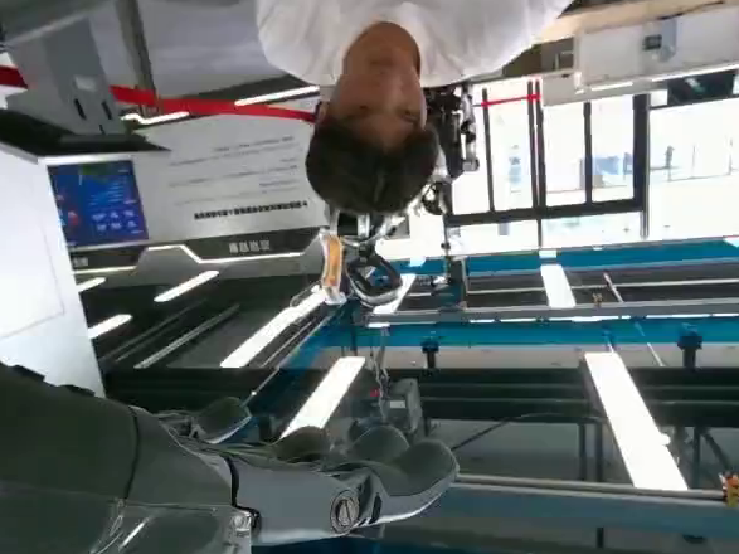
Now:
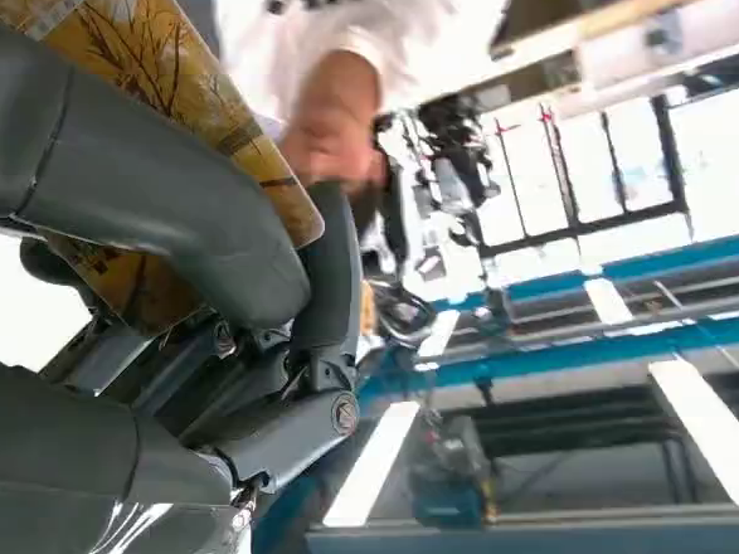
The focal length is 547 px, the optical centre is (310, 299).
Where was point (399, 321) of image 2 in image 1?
[363, 281]
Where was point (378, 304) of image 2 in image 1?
[346, 262]
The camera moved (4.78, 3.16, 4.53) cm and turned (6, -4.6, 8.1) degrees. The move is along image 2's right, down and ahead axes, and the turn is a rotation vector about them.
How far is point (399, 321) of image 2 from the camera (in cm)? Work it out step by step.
In image 1: (363, 281)
Lens distortion: small
With the camera's turn undone = (363, 281) rotated by (-6, 4.6, -8.1) degrees = (409, 328)
Shift in x = 409 − 399 = 10 px
Pixels from centre = 409 − 310 = 99 px
Depth = (focal length × move right − pixels from centre × move ahead) / shift = (547 × 4.78 − 99 × 4.53) / 10 = (2614.66 − 448.47) / 10 = 2166.19 / 10 = 216.6 cm
